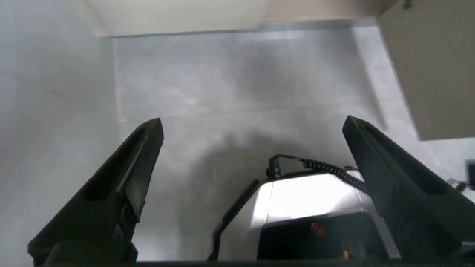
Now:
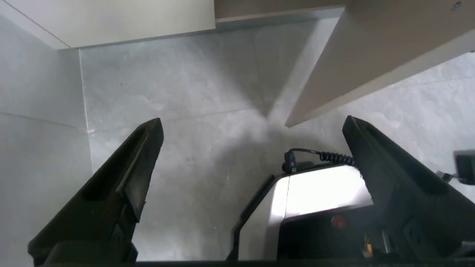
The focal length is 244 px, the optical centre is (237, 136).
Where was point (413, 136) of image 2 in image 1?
[429, 143]
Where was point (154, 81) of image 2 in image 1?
[188, 75]
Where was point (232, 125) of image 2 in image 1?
[263, 124]
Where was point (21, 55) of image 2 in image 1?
[75, 39]
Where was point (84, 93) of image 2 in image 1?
[117, 82]
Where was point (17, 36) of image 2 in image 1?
[73, 20]
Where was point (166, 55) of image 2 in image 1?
[201, 50]
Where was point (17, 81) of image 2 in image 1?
[71, 66]
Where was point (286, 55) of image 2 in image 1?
[316, 59]
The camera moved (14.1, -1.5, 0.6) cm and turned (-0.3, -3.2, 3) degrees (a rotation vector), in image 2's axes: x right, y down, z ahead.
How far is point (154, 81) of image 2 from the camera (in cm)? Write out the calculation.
Match in image 1: (188, 75)
Lens distortion: small
Corrected for the turn = (188, 75) rotated by (0.3, 3.2, -3) degrees = (199, 77)
Parallax in x = 199 - 154 = 45 px
Pixels from centre = 199 - 237 = -38 px
Depth = (focal length * move right - pixels from centre * move ahead) / parallax = (244 * 14.1 - (-38) * 0.6) / 45 = (3440.4 - (-22.8)) / 45 = 3463.2 / 45 = 77.0 cm
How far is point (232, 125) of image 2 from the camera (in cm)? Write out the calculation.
Match in image 1: (263, 124)
Lens distortion: small
Corrected for the turn = (263, 124) rotated by (0.3, 3.2, -3) degrees = (276, 121)
Parallax in x = 276 - 232 = 44 px
Pixels from centre = 276 - 237 = 39 px
Depth = (focal length * move right - pixels from centre * move ahead) / parallax = (244 * 14.1 - 39 * 0.6) / 44 = (3440.4 - 23.4) / 44 = 3417 / 44 = 77.7 cm
